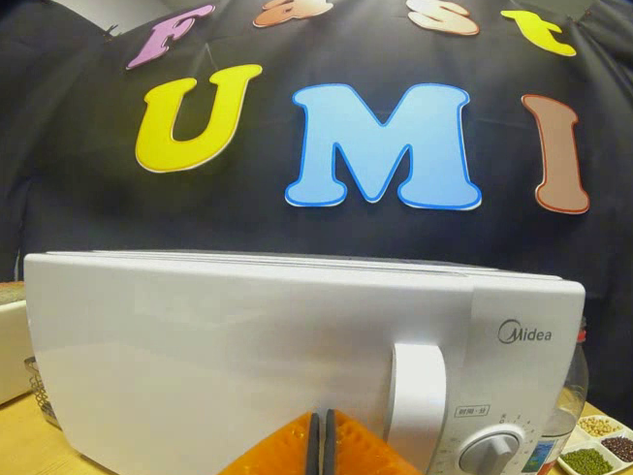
How far back from the lens is the round dial at [490, 454]?
10.7cm

What's the camera depth reading for the microwave at [282, 364]?
13.1cm

By what amount is the point at [139, 144] deeper than the point at [255, 405]?
50.8cm

Tell me the distance between the round dial at [490, 454] and the microwave at [282, 364].
12.4cm

Estimate how far from the lens the point at [285, 105] is.
59.0cm

